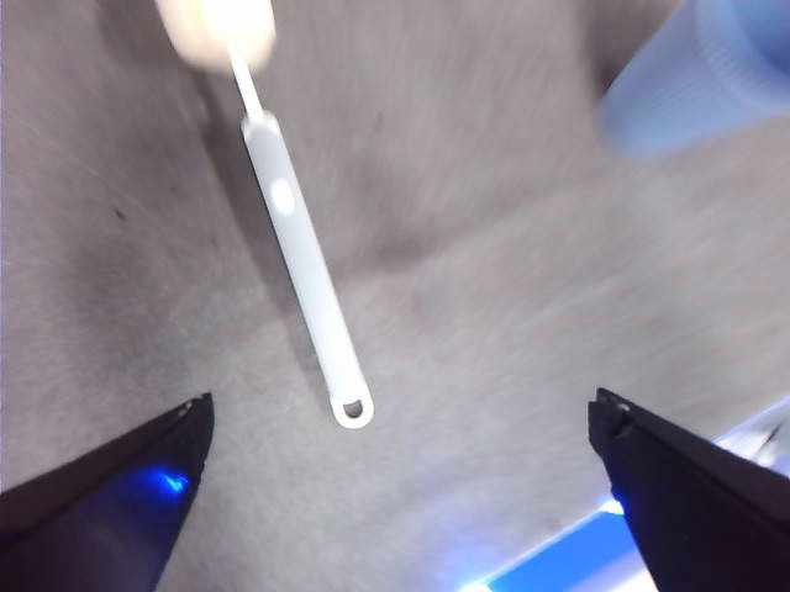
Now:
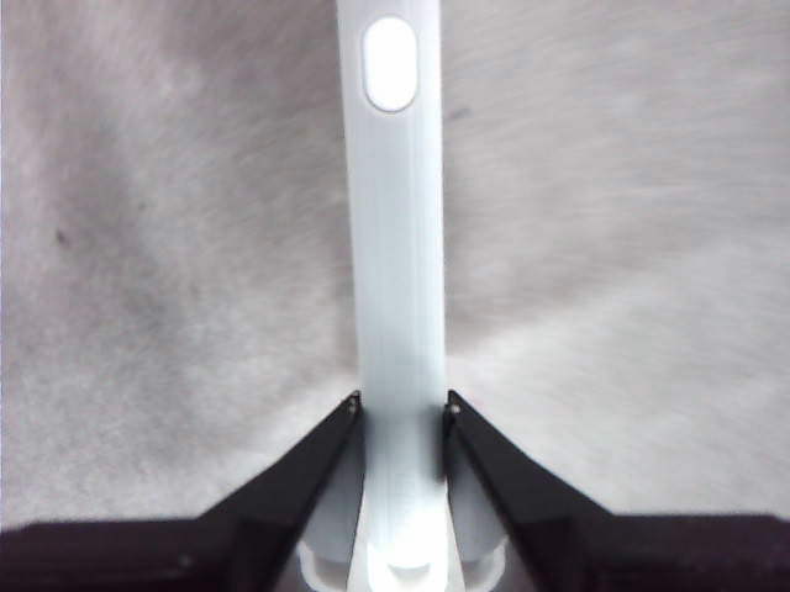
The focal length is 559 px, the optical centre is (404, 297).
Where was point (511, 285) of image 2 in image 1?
[427, 230]
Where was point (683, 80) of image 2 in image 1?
[519, 96]
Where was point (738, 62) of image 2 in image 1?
[553, 83]
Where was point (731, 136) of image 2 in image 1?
[555, 129]
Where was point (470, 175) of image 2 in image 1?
[392, 161]
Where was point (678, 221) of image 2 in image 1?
[529, 183]
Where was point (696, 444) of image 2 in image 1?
[562, 328]
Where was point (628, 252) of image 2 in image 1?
[500, 204]
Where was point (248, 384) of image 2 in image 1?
[256, 305]
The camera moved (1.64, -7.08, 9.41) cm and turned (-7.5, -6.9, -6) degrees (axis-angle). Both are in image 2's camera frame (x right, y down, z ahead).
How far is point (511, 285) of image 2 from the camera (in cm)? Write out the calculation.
Match in image 1: (427, 230)
Lens distortion: small
Corrected for the turn = (427, 230) rotated by (7.5, 6.9, 6) degrees = (508, 159)
Shift in y = 159 - 285 = -126 px
Pixels from centre = 159 - 297 = -138 px
Depth = (focal length * move down - pixels from centre * move ahead) / shift = (559 * (-7.08) - (-138) * 9.41) / (-126) = (-3957.72 - (-1298.58)) / (-126) = -2659.14 / (-126) = 21.1 cm
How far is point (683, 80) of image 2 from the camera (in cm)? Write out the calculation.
Match in image 1: (519, 96)
Lens distortion: small
Corrected for the turn = (519, 96) rotated by (7.5, 6.9, 6) degrees = (627, 18)
Shift in y = 18 - 80 = -62 px
Pixels from centre = 18 - 297 = -279 px
Depth = (focal length * move down - pixels from centre * move ahead) / shift = (559 * (-7.08) - (-279) * 9.41) / (-62) = (-3957.72 - (-2625.39)) / (-62) = -1332.33 / (-62) = 21.5 cm
